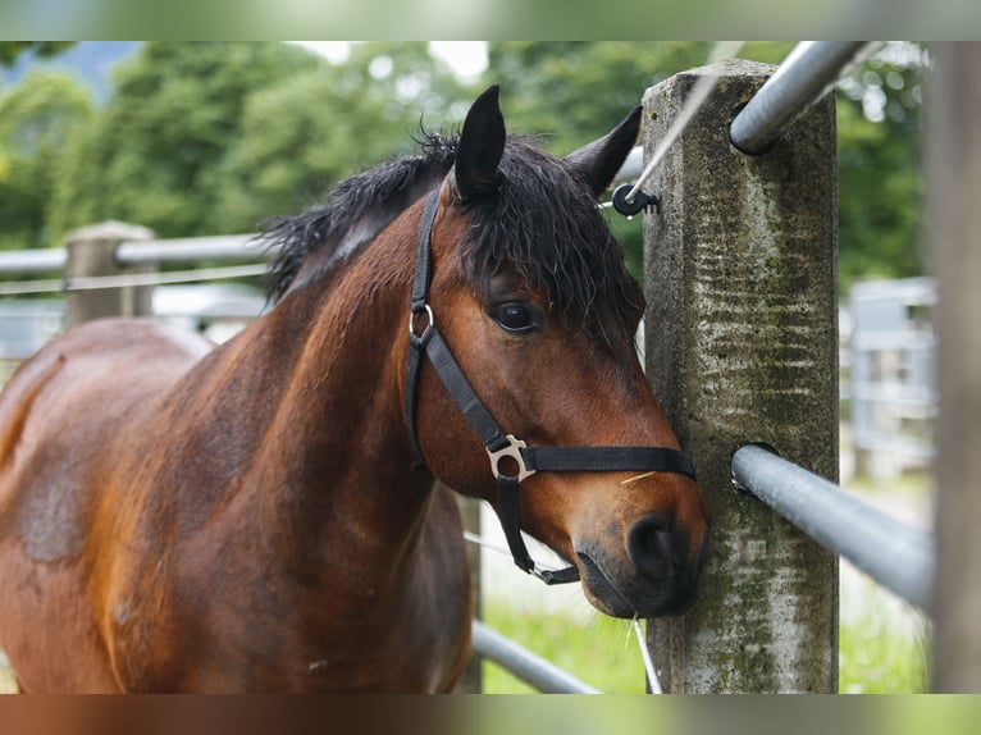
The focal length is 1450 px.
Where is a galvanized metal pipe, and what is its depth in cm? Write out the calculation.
Pixel: (843, 524)
Endpoints: (733, 455), (932, 580)
Size in the image = √((932 − 733)² + (580 − 455)²) = 235 px
True size ≈ 28.0 cm
Distance = focal length × true size / size in the image = 1450 × 28.0 / 235 = 172.8 cm
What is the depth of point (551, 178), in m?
2.523
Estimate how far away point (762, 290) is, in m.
2.337
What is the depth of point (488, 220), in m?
2.525
